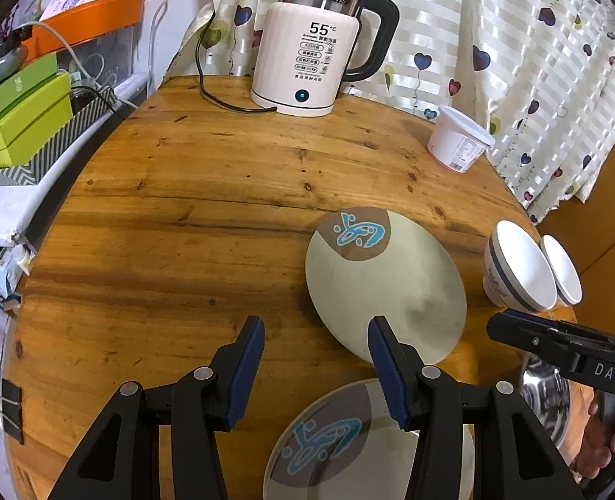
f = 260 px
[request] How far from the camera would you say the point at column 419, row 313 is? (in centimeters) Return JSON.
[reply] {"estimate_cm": 19.8}
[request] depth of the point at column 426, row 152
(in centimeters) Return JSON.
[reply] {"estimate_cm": 41.0}
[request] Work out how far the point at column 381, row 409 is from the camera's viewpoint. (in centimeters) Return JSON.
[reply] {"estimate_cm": 13.9}
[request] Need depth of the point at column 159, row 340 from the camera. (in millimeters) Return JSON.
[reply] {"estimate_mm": 148}
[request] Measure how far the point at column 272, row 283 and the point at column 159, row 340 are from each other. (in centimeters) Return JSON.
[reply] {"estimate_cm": 9.4}
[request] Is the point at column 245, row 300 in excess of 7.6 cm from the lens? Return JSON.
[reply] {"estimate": true}
